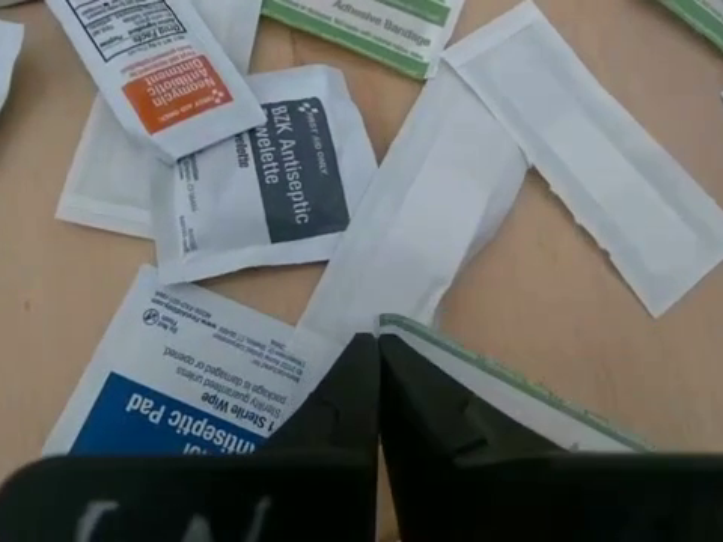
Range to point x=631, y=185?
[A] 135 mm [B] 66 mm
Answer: [A]
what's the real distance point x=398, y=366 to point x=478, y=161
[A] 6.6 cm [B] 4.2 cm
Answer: [A]
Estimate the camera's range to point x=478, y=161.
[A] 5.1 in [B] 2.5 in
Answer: [A]
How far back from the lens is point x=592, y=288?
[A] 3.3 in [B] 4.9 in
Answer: [B]
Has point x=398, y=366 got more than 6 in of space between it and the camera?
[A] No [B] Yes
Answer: [A]
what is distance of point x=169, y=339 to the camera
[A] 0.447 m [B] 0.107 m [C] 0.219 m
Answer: [B]
